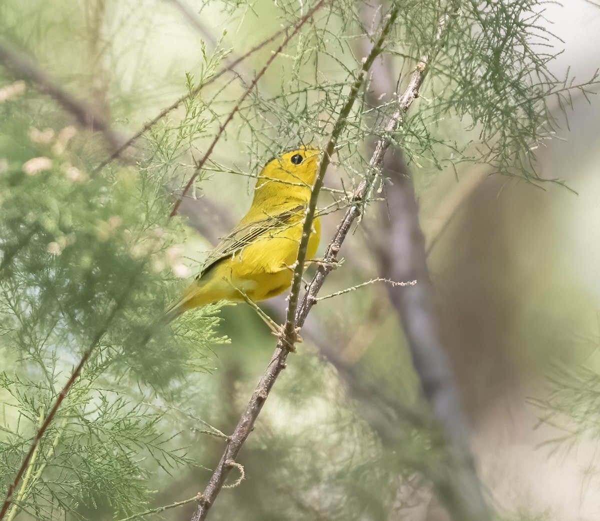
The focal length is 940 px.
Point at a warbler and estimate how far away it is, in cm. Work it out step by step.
Position in the image: (261, 238)
Endpoints: (170, 320), (320, 152)
Apparent span = sqrt((320 - 170)^2 + (320 - 152)^2) = 225 px
Physical span: about 9.8 cm
Depth = focal length * physical span / apparent span = 940 * 9.8 / 225 = 40.9 cm
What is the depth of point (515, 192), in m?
0.539
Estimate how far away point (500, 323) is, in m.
0.533
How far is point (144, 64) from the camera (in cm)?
41.4
